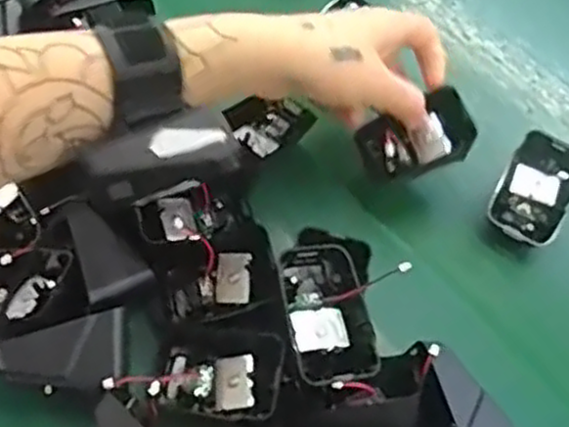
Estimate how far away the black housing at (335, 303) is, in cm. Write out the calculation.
Edge pixels: (305, 243), (331, 386)
Physical size ≈ 7.5 cm
Size in pixels = sqrt((331 - 305)^2 + (386 - 243)^2) = 145 px
Focal length ≈ 740 px
Depth = focal length * physical size / size in pixels = 740 * 7.5 / 145 = 38.3 cm
